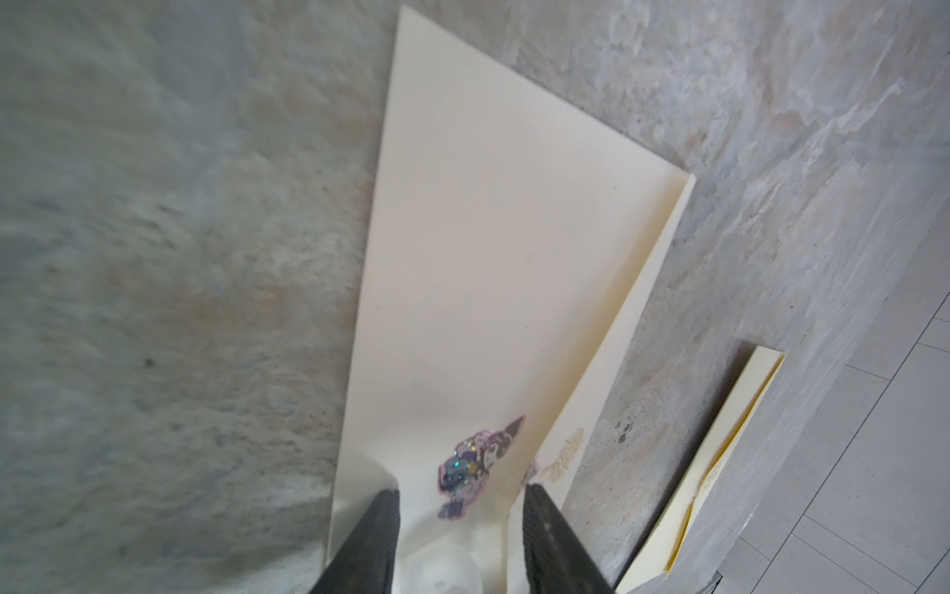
(1) Suppose you drive the end effector forward by 4 centimetres. Would you still come up short of the envelope seen at (489,258)?
Solution: no
(2) How far is the envelope seen at (489,258) from the tool's pointing line, up or down, in the wrist camera image?
Solution: The TCP, moving up or down in the tool frame to center on the envelope seen at (489,258), needs to go 6.2 centimetres up.
(3) What side-to-side motion aligns the claw with the envelope seen at (489,258)?
Solution: For the fingers to line up with the envelope seen at (489,258), the hand should shift 0.9 centimetres right.
